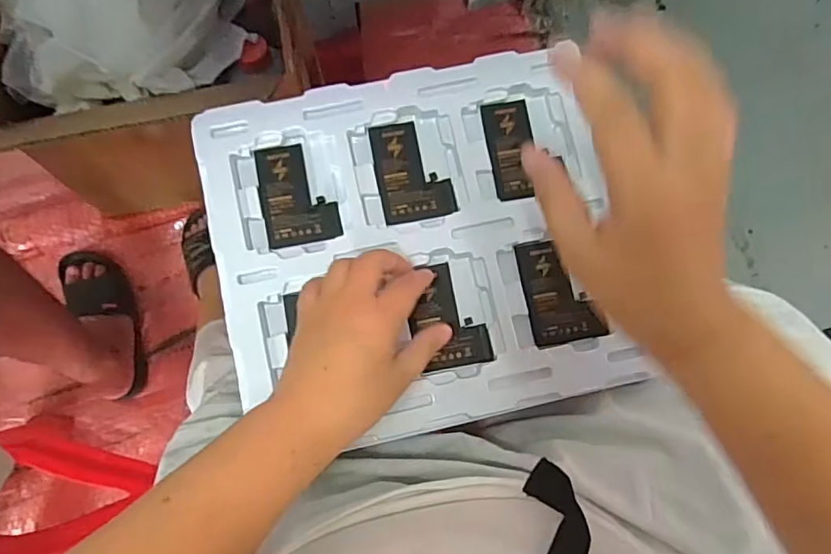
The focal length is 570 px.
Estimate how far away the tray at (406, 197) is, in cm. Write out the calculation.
Endpoints: (218, 273), (607, 196)
Actual size ≈ 30.8 cm
Apparent size = √((607 − 218)² + (273 − 196)²) = 397 px
Distance = focal length × actual size ÷ apparent size = 570 × 30.8 ÷ 397 = 44.2 cm
